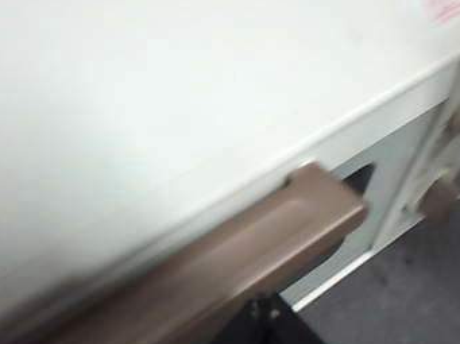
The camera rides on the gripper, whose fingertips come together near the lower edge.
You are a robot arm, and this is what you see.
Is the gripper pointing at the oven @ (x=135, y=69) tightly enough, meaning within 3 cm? no
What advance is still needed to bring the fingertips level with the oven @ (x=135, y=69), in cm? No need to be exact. About 12 cm along the axis.
